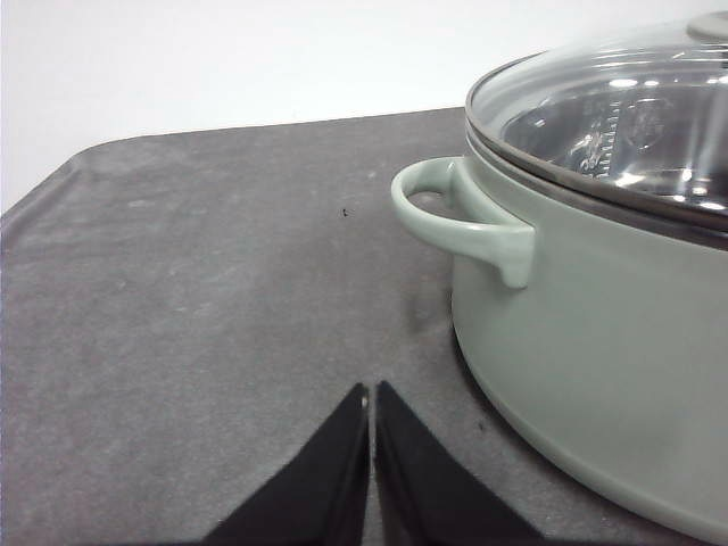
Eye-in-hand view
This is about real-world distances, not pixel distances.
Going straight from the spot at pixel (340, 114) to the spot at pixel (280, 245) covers 34 centimeters.
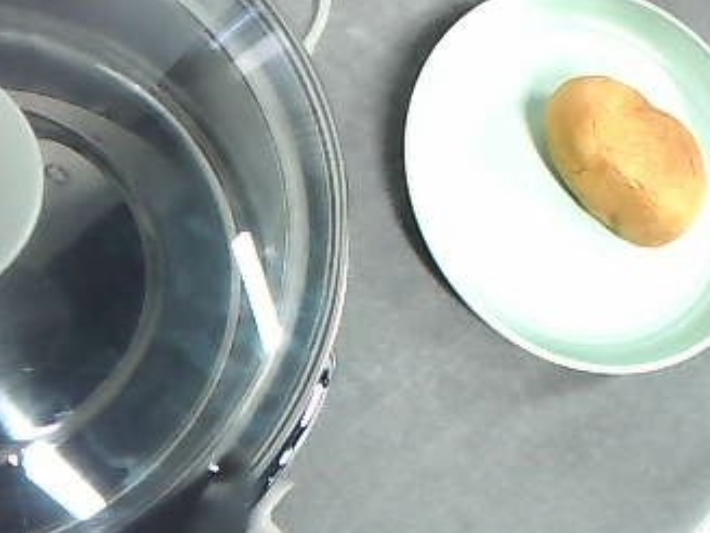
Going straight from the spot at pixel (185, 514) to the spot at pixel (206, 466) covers 21 centimeters.
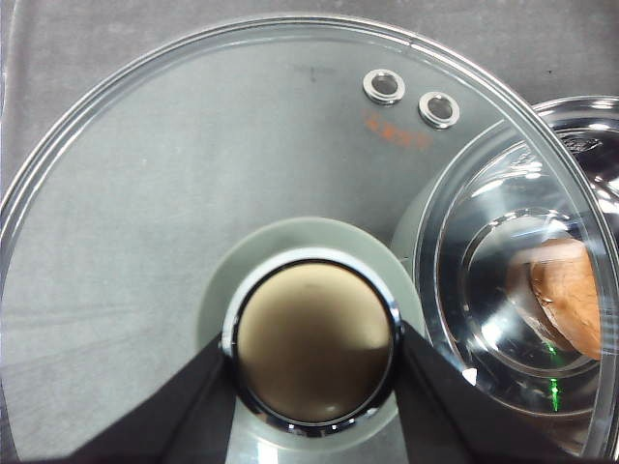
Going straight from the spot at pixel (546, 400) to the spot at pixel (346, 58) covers 37 centimeters.
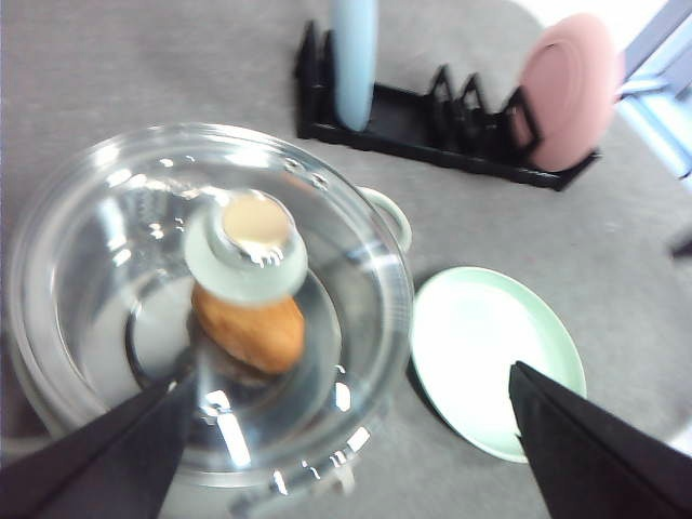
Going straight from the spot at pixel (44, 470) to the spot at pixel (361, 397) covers 25 centimeters.
